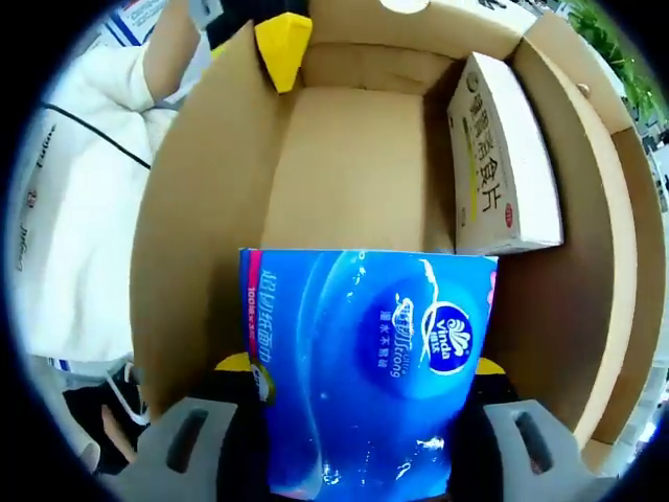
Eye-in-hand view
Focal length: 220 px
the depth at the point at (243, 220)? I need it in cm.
It's 10.6 centimetres away.
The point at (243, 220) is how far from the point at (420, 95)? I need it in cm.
I'd say 16.0 centimetres.
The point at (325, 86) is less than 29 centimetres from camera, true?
Yes
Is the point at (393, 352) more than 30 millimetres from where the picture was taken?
Yes
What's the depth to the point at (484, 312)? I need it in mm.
Close to 61 millimetres.
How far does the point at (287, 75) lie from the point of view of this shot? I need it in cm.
Roughly 8.9 centimetres.
